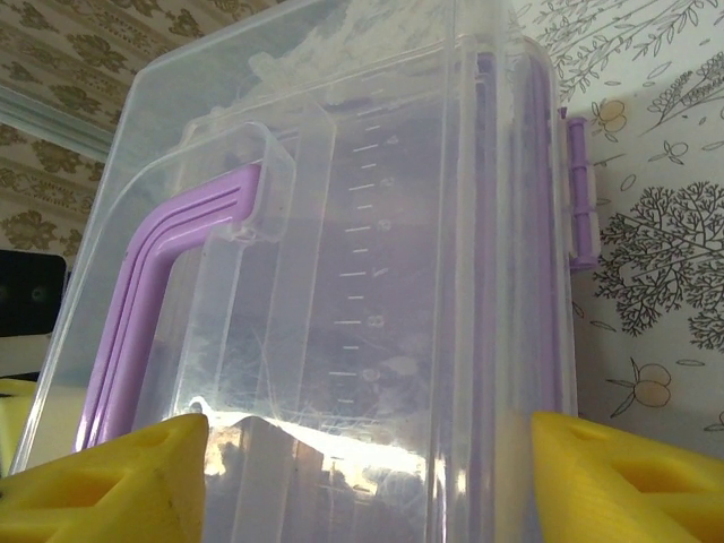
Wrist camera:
Q1. Work out how far the surface at [25, 79] is from the camera's viewpoint.
(A) 62.9 cm
(B) 125.9 cm
A1. A

Q2. Please verify whether the lens is less than 18 cm from the surface at [510, 513].
(A) No
(B) Yes
A2. B

Q3. Depth reading at the surface at [48, 18]?
(A) 105.1 cm
(B) 25.8 cm
(C) 52.1 cm
A3. C

Q4. Identify whichever of the surface at [37, 276] and the surface at [605, 249] lies farther from the camera.
(A) the surface at [37, 276]
(B) the surface at [605, 249]
A4. A

Q5. The surface at [537, 437] is how far from the camera?
(A) 14.0 cm
(B) 8.8 cm
(C) 22.5 cm
(D) 5.5 cm
A5. B

Q6. Between the surface at [605, 249] and the surface at [595, 351], what's the distance?
(A) 6.7 cm
(B) 4.0 cm
A6. B

